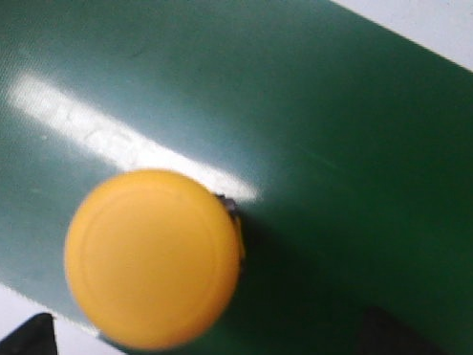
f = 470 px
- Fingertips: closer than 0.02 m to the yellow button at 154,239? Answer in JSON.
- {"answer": false}
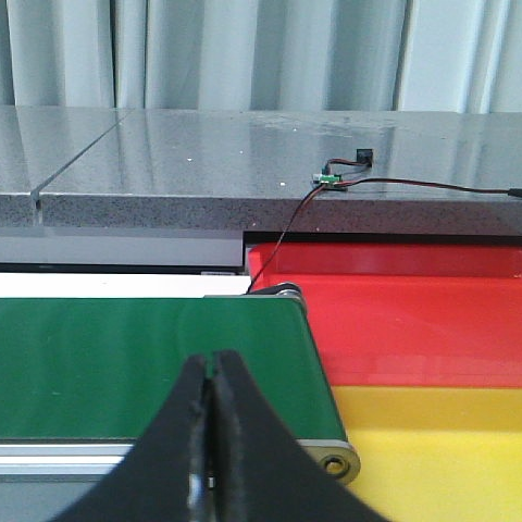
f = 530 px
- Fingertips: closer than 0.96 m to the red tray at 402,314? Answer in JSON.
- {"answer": true}
